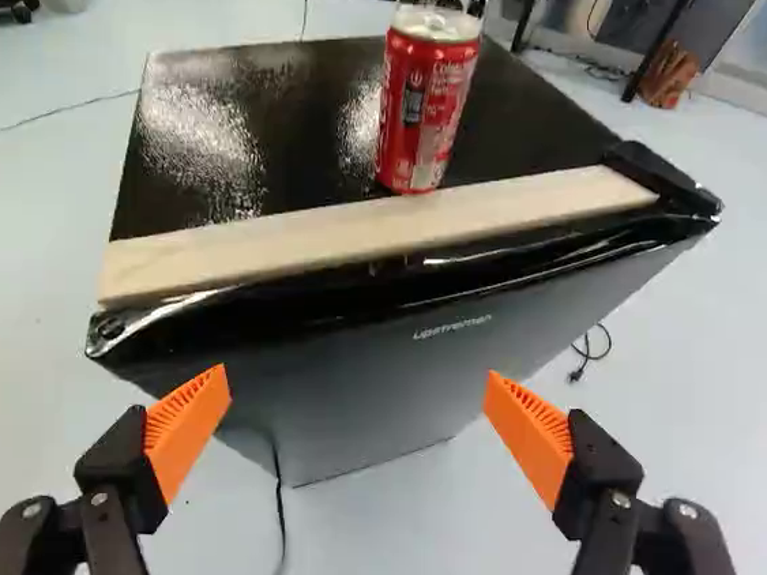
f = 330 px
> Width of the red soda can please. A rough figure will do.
5 cm
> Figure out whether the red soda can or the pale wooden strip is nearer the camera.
the red soda can
